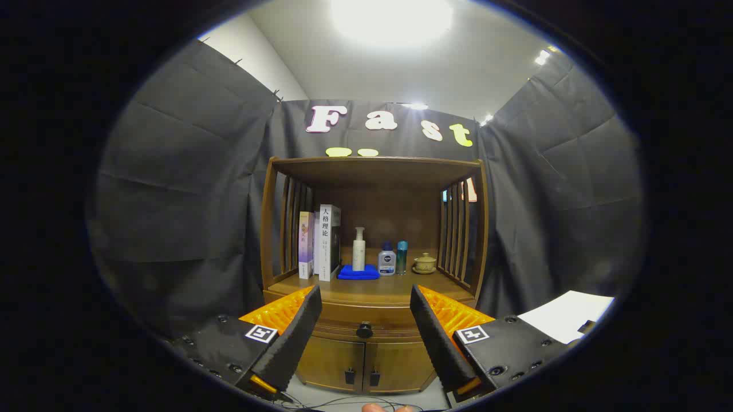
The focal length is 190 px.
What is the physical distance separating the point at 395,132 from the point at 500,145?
938 mm

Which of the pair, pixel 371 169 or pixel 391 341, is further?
pixel 371 169

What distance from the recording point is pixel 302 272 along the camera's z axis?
51.7 cm

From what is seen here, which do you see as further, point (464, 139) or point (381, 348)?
point (464, 139)

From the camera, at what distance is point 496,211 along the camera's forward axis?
3.556 ft

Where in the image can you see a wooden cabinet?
[372, 366]

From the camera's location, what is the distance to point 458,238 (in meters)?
0.526

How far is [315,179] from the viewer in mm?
613

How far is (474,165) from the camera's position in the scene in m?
0.420

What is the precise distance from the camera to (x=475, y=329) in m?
0.061

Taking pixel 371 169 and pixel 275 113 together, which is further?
pixel 275 113

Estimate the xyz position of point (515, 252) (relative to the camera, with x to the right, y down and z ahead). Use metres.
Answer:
(0.857, 0.265, 0.859)

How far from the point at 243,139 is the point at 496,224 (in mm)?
1800

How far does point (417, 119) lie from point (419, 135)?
0.253m

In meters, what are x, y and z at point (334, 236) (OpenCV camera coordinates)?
(-0.123, 0.085, 0.603)

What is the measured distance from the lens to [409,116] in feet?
5.056

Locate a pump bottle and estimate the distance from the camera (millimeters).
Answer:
[359, 249], 628 millimeters

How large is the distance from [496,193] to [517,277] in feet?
2.274

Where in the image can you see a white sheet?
[564,316]

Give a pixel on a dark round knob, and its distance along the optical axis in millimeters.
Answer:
(363, 330), 350 millimeters

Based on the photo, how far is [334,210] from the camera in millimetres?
593

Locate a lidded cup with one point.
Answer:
[425,264]

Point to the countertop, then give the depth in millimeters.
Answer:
(366,289), 483 millimeters
